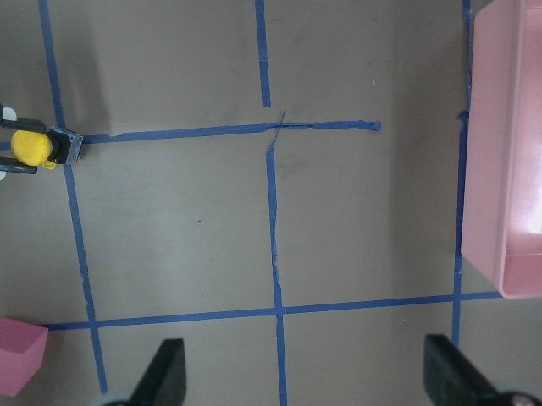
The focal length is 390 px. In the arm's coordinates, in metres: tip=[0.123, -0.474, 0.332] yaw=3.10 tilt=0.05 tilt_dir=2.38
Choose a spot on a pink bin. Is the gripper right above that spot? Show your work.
Pink bin: at (503, 188)
Where the gripper would land: (275, 215)
Offset right in the image ≈ 0.228 m
Offset up in the image ≈ 0.037 m
Image right, in the arm's axes = (cos(yaw), sin(yaw)) = (cos(3.10), sin(3.10)) = (-0.999, 0.042)
Image up, in the arm's axes = (-sin(yaw), cos(yaw)) = (-0.042, -0.999)
Move = offset right * image right + offset up * image up = 0.228 * (-0.999, 0.042) + 0.037 * (-0.042, -0.999) = (-0.229, -0.027) m
Target = tip + move = (0.123, -0.474) + (-0.229, -0.027) = (-0.106, -0.501) m
Length of the move = sqrt((-0.229)^2 + (-0.027)^2) = 0.231 m
Lined up (within 0.02 m)? 0.231 >= 0.02, so no
